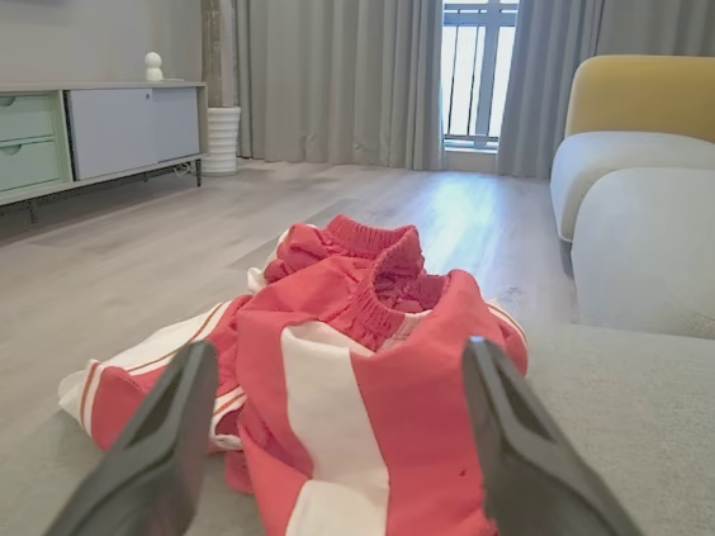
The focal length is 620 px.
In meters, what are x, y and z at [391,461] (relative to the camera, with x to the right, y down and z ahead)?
(0.015, 0.087, 0.275)

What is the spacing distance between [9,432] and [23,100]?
4.569 feet

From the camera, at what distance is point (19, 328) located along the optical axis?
1.408 metres

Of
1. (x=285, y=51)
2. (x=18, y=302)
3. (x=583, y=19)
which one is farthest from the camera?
(x=285, y=51)

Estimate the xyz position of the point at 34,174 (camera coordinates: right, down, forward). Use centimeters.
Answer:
(-109.7, -32.0, 208.3)

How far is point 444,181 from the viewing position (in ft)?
11.522

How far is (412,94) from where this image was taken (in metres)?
3.870

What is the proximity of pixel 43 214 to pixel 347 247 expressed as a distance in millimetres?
2445

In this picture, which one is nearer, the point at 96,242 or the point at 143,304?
the point at 143,304

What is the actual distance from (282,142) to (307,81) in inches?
16.42

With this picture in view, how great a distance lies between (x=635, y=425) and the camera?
341 millimetres

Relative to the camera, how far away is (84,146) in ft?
7.453

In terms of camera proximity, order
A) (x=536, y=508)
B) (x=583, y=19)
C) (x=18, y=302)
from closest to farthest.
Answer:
(x=536, y=508)
(x=18, y=302)
(x=583, y=19)

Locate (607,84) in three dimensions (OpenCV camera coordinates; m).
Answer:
(1.081, -0.794, 2.766)

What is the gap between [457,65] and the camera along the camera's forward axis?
3.900m

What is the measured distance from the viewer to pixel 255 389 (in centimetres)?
28.8

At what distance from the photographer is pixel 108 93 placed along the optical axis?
237.4 cm

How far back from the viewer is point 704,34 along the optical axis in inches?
133.44

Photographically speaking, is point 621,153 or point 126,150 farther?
point 126,150

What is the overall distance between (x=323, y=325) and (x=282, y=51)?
3957 mm

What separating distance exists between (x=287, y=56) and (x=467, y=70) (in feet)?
3.689

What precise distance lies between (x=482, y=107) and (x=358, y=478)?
3882 mm

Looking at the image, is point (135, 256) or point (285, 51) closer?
point (135, 256)
